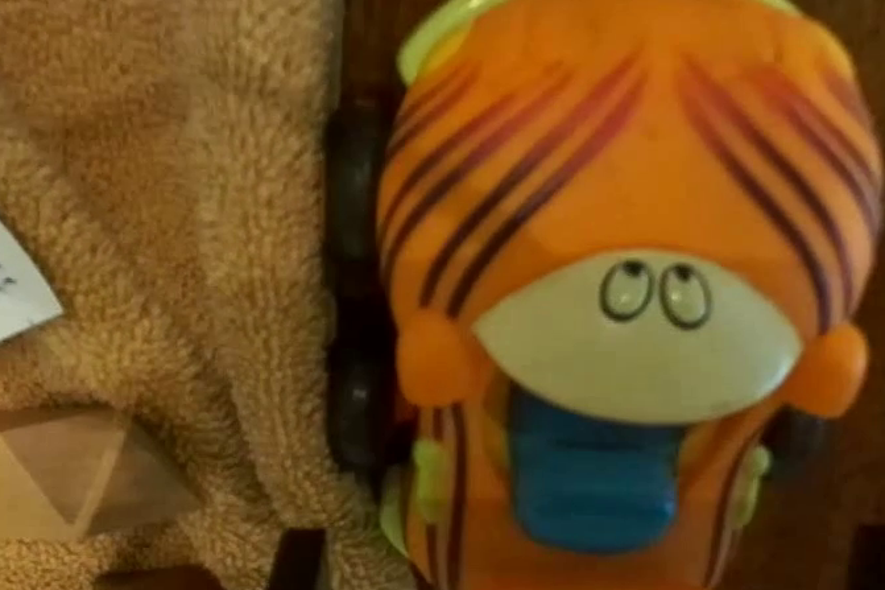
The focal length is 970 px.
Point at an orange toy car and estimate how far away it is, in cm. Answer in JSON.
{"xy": [612, 202], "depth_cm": 13.4}
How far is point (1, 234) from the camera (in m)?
0.16
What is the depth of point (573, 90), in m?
0.13
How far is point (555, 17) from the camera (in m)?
0.14
